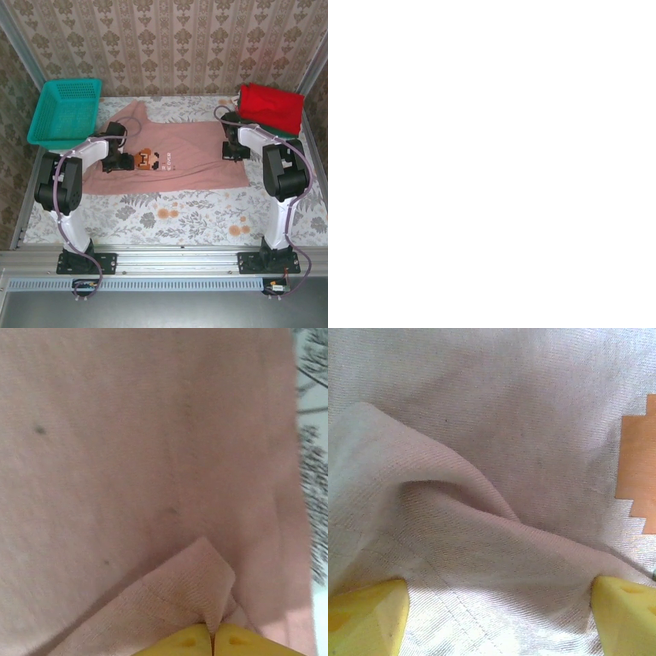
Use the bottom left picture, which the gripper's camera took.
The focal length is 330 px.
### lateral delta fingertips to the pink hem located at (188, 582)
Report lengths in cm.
left 0.6 cm

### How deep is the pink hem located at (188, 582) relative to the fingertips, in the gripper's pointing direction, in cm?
0.6 cm

